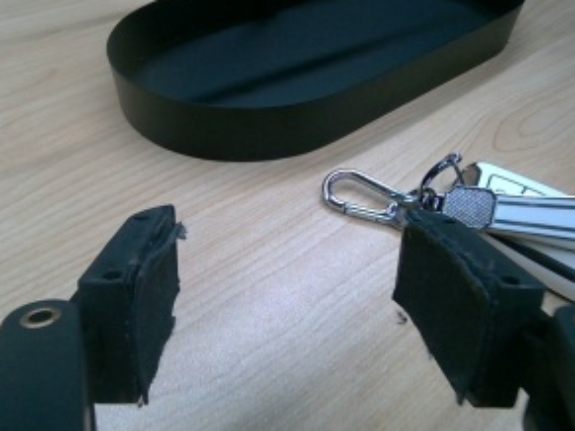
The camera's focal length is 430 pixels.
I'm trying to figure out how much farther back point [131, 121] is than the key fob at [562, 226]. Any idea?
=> 6.8 centimetres.
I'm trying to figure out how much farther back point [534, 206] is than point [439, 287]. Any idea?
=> 7.4 centimetres.
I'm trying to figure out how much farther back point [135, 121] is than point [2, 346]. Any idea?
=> 16.1 centimetres.
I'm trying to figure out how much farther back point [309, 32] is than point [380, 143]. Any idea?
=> 8.3 centimetres.
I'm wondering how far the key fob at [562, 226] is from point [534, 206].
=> 1.1 centimetres.
